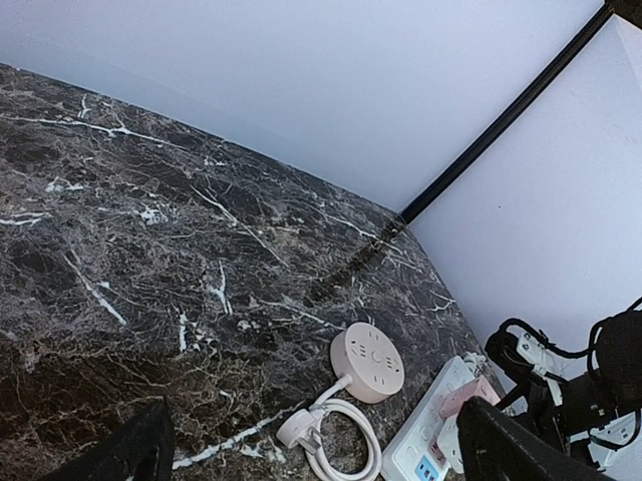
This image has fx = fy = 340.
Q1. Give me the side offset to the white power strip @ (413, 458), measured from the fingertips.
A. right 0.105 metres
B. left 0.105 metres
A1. A

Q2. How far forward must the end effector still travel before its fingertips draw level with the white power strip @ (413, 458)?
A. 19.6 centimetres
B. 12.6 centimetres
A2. B

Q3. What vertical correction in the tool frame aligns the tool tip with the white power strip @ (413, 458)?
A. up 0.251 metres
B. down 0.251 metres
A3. B

